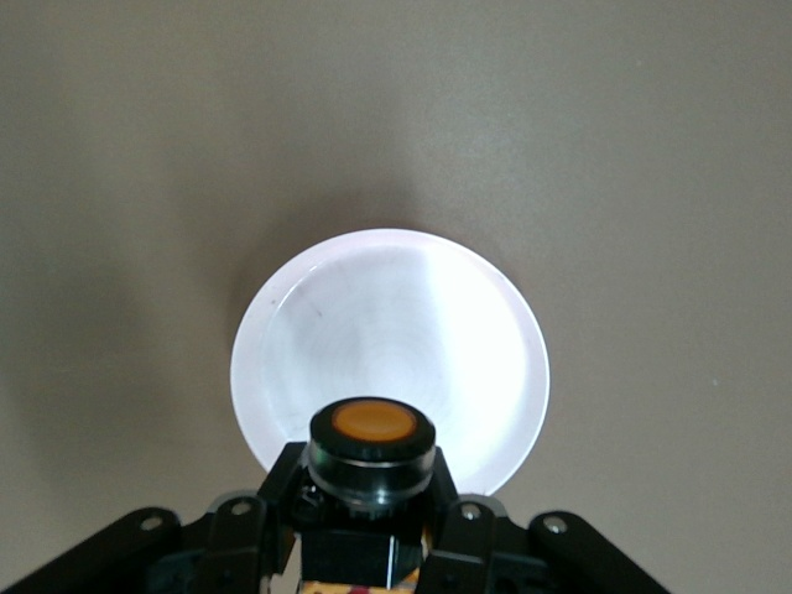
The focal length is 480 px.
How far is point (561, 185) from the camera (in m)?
0.267
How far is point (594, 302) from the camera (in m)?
0.282
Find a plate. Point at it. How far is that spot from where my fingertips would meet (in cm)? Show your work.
Where the fingertips would meet: pixel (367, 473), depth ~ 16.4 cm
Plate: pixel (397, 314), depth ~ 28.1 cm
Ahead = object depth - fingertip depth = 28.1 - 16.4 = 11.7 cm
Right of the fingertips ~ 1.0 cm
Down from the fingertips ~ -5.0 cm
Straight-line distance = sqrt(ahead**2 + right**2 + down**2) = sqrt(11.7**2 + 1.0**2 + (-5.0)**2) = 12.8 cm
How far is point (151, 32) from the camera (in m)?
0.254
